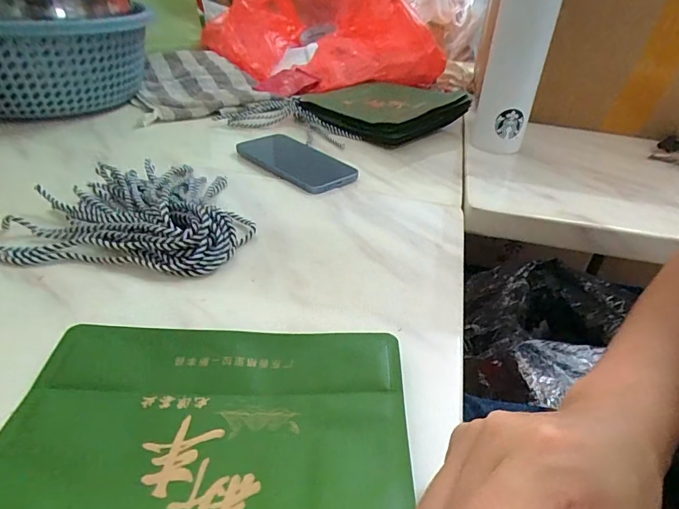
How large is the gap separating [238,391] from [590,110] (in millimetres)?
672

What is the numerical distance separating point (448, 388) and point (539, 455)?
4.73 inches

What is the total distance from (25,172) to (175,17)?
542 mm

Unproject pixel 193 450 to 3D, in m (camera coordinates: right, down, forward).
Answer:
(-0.070, 0.095, 0.217)

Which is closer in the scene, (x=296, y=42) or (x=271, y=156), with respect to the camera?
(x=271, y=156)

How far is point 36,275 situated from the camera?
0.33m

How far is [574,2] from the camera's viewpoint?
1.900 feet

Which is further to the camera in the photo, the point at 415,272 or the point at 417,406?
the point at 415,272

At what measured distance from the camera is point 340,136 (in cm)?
59.2

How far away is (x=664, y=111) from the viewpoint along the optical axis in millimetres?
634

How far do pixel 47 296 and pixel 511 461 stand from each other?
0.30 meters

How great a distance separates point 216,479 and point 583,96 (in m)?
0.70

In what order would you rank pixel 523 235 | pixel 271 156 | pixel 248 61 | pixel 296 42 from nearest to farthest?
pixel 523 235, pixel 271 156, pixel 248 61, pixel 296 42

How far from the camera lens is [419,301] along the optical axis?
320 millimetres

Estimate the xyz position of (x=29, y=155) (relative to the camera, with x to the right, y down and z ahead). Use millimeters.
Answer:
(-324, -104, 483)

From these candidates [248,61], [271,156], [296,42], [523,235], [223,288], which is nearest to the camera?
[223,288]

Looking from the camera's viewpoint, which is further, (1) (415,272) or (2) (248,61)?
(2) (248,61)

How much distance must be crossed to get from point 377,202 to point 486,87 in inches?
10.07

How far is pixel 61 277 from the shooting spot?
0.32 m

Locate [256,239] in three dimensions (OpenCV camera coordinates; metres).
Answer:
(-0.069, -0.013, 0.373)

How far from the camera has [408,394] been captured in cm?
26.4

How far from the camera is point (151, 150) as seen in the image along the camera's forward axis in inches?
20.82

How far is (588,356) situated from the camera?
0.52 m
